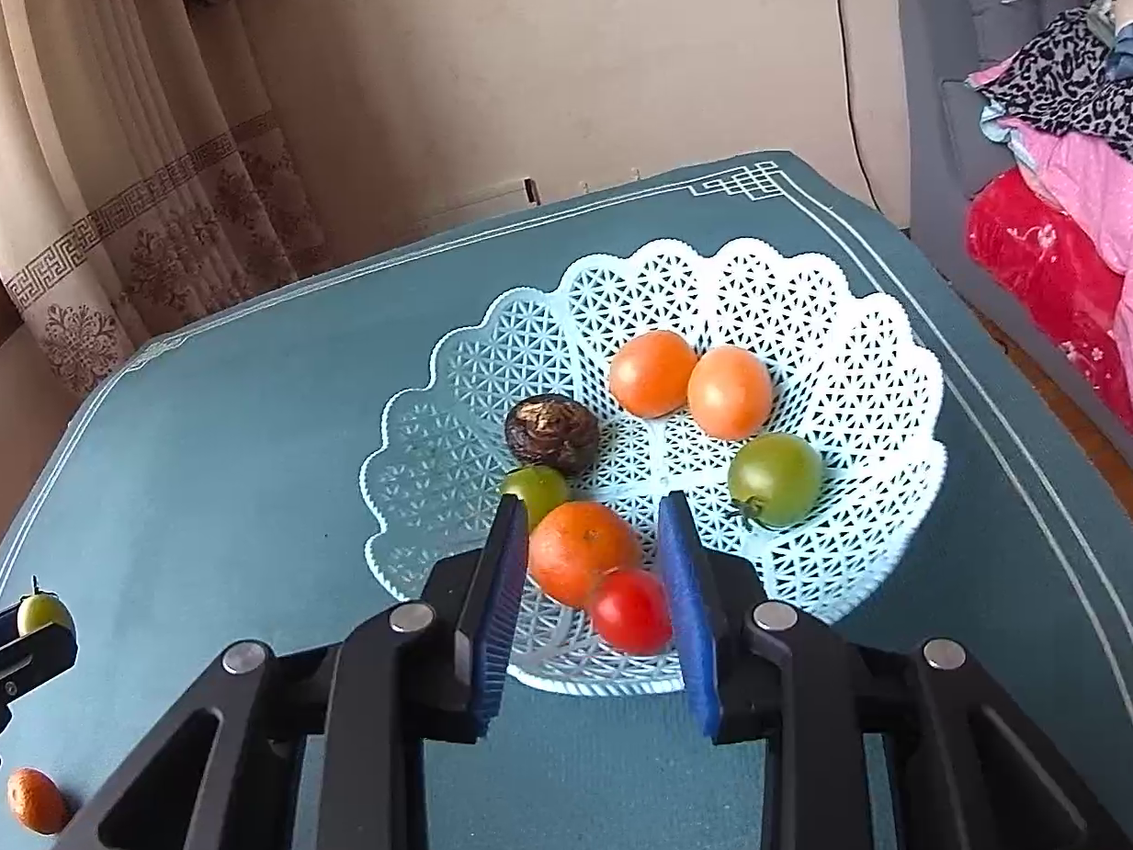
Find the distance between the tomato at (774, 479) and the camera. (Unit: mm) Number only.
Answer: 187
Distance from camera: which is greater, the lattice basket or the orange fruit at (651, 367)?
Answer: orange fruit
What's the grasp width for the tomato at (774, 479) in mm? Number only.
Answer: 33
